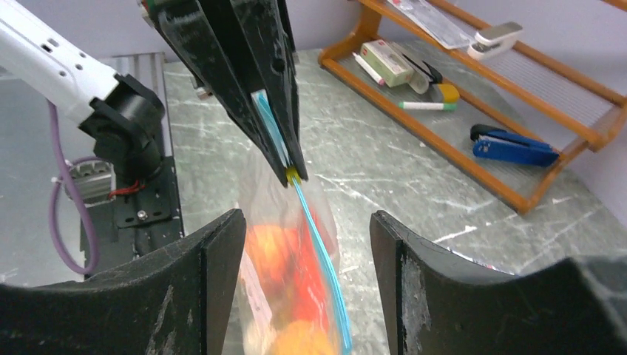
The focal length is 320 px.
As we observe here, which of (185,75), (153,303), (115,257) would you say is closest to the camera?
(153,303)

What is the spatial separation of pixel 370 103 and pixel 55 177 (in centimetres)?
54.4

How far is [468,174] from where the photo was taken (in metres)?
0.573

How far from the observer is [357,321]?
1.330ft

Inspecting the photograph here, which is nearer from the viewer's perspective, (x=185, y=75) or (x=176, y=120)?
(x=176, y=120)

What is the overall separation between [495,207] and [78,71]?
61.3 cm

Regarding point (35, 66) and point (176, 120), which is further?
point (176, 120)

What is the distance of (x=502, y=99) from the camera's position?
27.67 inches

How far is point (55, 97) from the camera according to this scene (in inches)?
13.52

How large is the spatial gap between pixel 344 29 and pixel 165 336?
2.548ft

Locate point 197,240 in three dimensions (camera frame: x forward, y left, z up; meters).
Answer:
(0.100, 0.038, -0.020)

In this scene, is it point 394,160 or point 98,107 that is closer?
point 98,107

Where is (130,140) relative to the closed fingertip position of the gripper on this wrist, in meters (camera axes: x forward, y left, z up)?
(0.234, 0.221, 0.061)

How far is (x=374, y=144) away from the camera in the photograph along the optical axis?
587mm

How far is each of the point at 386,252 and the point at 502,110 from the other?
0.708 metres

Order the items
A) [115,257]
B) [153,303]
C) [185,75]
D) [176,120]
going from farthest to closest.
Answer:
1. [185,75]
2. [176,120]
3. [115,257]
4. [153,303]

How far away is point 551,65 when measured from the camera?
0.528 metres

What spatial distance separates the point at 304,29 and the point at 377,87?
212 millimetres

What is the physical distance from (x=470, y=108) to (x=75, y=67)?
66.7cm

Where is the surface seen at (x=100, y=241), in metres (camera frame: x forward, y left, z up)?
(0.416, 0.287, -0.086)

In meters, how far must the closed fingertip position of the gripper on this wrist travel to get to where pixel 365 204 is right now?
0.370

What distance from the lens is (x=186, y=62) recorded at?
0.168 m

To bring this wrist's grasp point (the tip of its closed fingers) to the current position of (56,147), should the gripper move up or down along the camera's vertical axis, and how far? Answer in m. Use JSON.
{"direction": "up", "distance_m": 0.049}

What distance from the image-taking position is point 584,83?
1.664ft

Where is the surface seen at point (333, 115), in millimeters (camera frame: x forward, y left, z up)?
(617, -28, 116)

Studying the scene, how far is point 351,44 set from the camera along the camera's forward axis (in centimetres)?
71.1

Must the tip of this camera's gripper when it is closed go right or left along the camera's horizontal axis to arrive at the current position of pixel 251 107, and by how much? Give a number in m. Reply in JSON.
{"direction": "left", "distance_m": 0.036}
